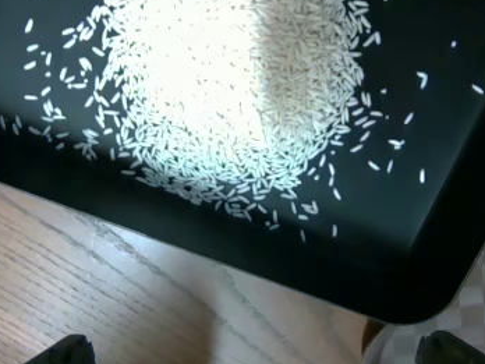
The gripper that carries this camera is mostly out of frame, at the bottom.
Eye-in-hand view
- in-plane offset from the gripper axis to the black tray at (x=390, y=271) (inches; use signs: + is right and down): (2.9, 2.7)
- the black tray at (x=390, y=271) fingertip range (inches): 6.3
